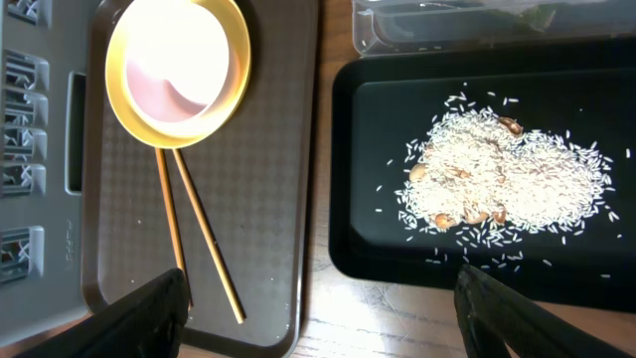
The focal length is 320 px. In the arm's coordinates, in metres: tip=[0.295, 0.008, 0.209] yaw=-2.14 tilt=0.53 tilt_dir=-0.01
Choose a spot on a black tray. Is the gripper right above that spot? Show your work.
Black tray: pixel (570, 81)
Spot straight below the gripper: (385, 217)
Offset right in the image ≈ 0.146 m
Offset up in the image ≈ 0.115 m
Image right, in the arm's axes = (cos(yaw), sin(yaw)) = (cos(-2.14), sin(-2.14)) = (-0.539, -0.842)
Image up, in the arm's axes = (-sin(yaw), cos(yaw)) = (0.842, -0.539)
Move = offset right × image right + offset up × image up = 0.146 × (-0.539, -0.842) + 0.115 × (0.842, -0.539) = (0.018, -0.185) m
New position = tip + move = (0.295, 0.008) + (0.018, -0.185) = (0.313, -0.177) m
Length of the move = √(0.018² + (-0.185)²) = 0.186 m
Lined up (within 0.02 m)? 0.186 ≥ 0.02, so no
